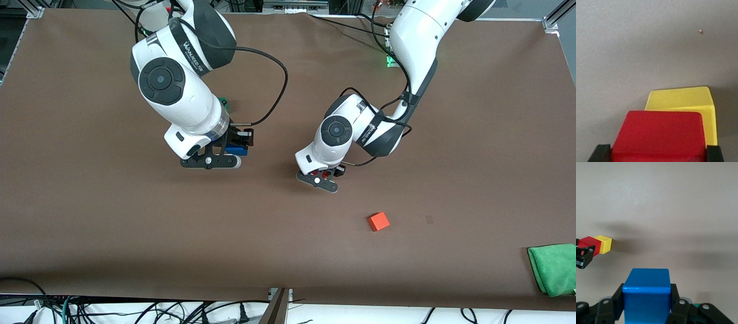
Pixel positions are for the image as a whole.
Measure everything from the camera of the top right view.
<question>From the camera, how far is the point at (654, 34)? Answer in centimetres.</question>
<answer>Approx. 24.0 centimetres.</answer>
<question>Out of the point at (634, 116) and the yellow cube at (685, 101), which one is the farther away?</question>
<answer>The yellow cube at (685, 101).</answer>
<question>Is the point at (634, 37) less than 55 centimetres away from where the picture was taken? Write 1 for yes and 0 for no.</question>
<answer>1</answer>
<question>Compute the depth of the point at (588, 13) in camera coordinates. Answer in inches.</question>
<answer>Approx. 9.3 inches.</answer>
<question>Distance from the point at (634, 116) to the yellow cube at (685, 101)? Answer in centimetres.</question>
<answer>Approx. 4.7 centimetres.</answer>
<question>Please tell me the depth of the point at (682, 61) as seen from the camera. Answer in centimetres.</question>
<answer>Approx. 24.5 centimetres.</answer>
